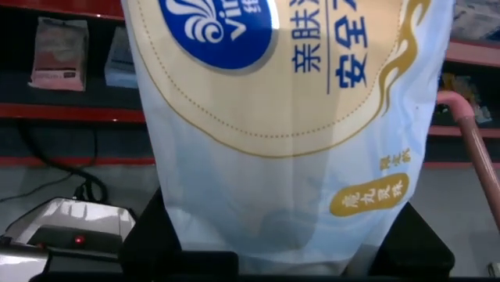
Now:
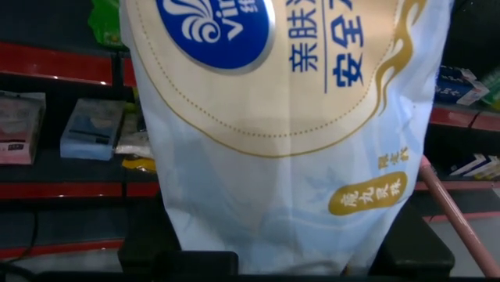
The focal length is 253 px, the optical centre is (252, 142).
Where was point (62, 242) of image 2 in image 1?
[118, 156]
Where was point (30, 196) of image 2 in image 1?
[87, 118]
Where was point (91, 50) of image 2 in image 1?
out of view
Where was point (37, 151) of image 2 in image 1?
[86, 79]
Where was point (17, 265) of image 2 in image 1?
[87, 172]
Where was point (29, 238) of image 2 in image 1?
[93, 150]
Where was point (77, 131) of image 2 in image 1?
[119, 61]
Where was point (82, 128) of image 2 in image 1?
[122, 57]
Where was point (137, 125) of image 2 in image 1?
hidden
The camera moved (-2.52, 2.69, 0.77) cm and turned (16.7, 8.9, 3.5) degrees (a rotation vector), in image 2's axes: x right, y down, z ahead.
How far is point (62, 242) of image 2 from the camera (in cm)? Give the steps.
Match in image 1: (118, 156)
Lens distortion: too large to triangulate
Depth by eye ~ 86.2 cm
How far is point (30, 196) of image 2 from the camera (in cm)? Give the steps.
Match in image 1: (87, 118)
Lens distortion: too large to triangulate
Depth by eye ~ 59.9 cm
